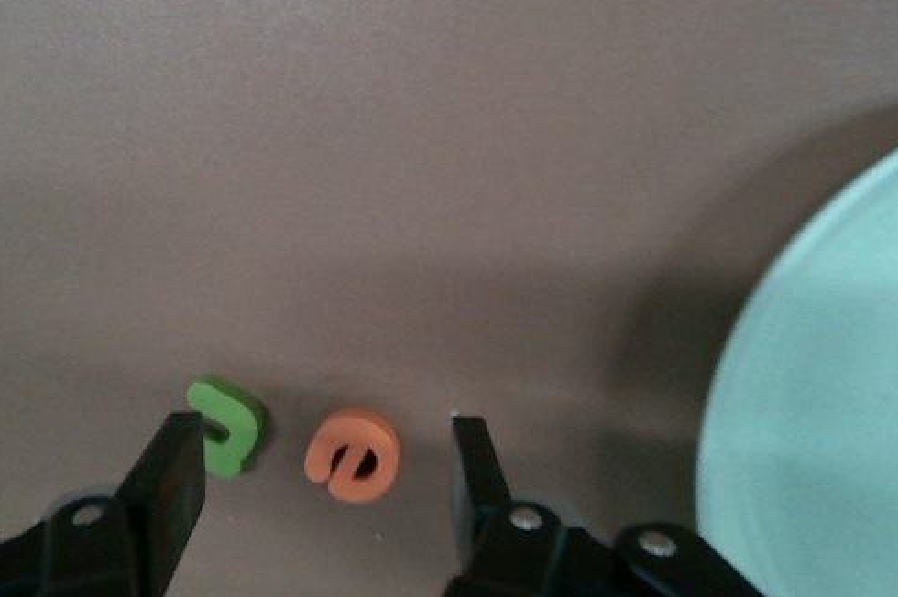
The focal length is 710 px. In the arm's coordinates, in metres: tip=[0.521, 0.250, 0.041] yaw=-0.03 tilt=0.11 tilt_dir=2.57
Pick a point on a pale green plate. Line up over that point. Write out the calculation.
Pale green plate: at (831, 431)
Spot straight below the gripper: (352, 391)
Gap right in the image ≈ 0.130 m
Gap up in the image ≈ -0.006 m
Image right, in the arm's axes = (cos(yaw), sin(yaw)) = (cos(-0.03), sin(-0.03)) = (1.000, -0.030)
Image up, in the arm's axes = (-sin(yaw), cos(yaw)) = (0.030, 1.000)
Move = gap right · image right + gap up · image up = 0.130 · (1.000, -0.030) + (-0.006) · (0.030, 1.000) = (0.130, -0.010) m
New position = tip + move = (0.521, 0.250) + (0.130, -0.010) = (0.651, 0.240) m
Length of the move = √(0.130² + (-0.010)²) = 0.130 m
Lined up to begin with (within 0.02 m)? 0.130 ≥ 0.02, so no
